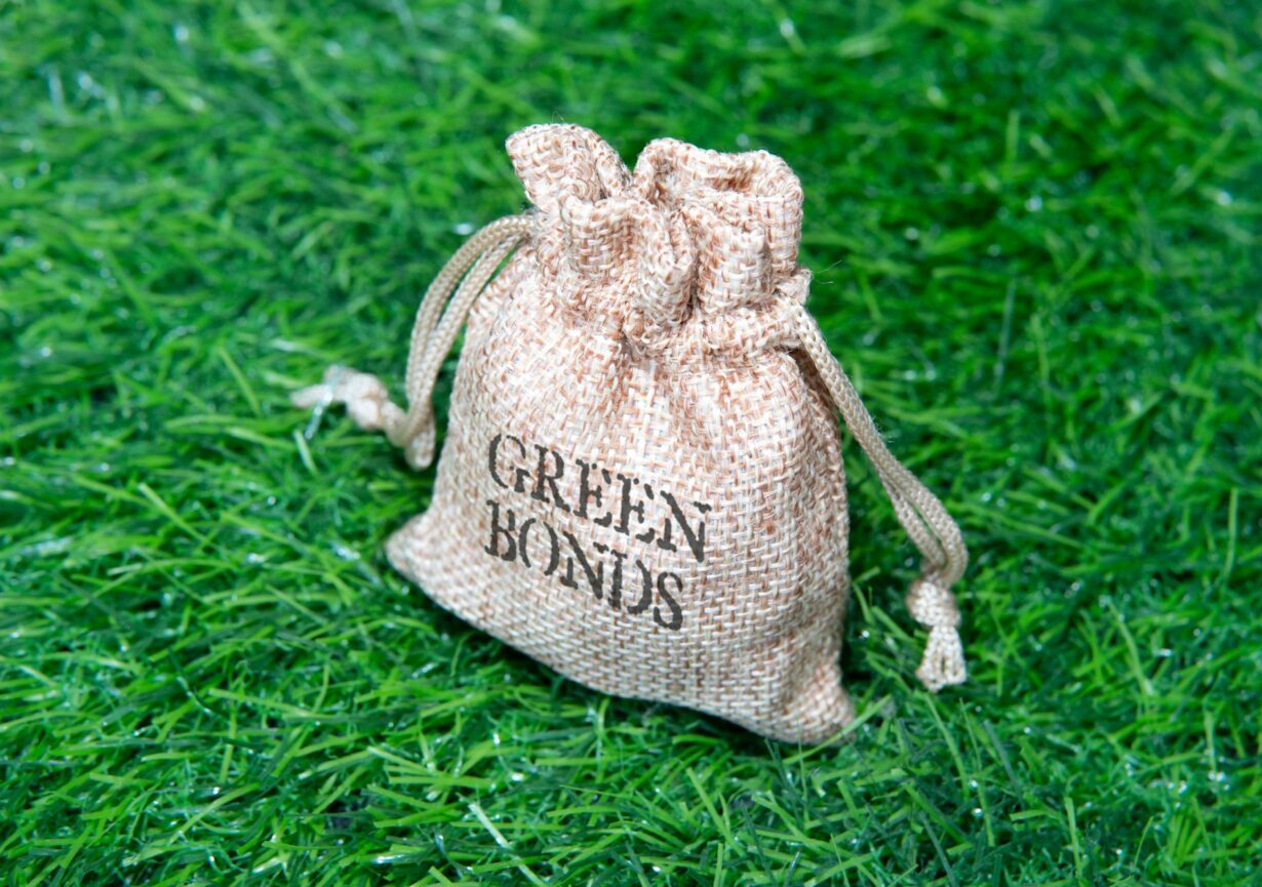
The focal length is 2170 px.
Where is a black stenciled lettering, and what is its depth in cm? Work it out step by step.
Position in the image: (597, 509)
Edges: (486, 464), (683, 581)
Size in the image = √((683 − 486)² + (581 − 464)²) = 229 px
Real size ≈ 3.7 cm
Depth = focal length × real size ÷ size in the image = 2170 × 3.7 ÷ 229 = 35.1 cm
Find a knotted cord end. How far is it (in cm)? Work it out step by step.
Position in the image: (940, 635)
Edges: (928, 579), (947, 685)
Size in the image = √((947 − 928)² + (685 − 579)²) = 108 px
Real size ≈ 1.9 cm
Depth = focal length × real size ÷ size in the image = 2170 × 1.9 ÷ 108 = 38.2 cm
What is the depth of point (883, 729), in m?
0.377
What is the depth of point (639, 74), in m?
0.495
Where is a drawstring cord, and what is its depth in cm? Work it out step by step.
Position in the image: (911, 518)
Edges: (797, 306), (964, 677)
Size in the image = √((964 − 797)² + (677 − 306)²) = 407 px
Real size ≈ 7.0 cm
Depth = focal length × real size ÷ size in the image = 2170 × 7.0 ÷ 407 = 37.3 cm
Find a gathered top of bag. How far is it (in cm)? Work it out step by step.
Position in the image: (664, 239)
Edges: (517, 175), (805, 291)
Size in the image = √((805 − 517)² + (291 − 175)²) = 310 px
Real size ≈ 4.9 cm
Depth = focal length × real size ÷ size in the image = 2170 × 4.9 ÷ 310 = 34.3 cm
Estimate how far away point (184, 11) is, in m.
0.504
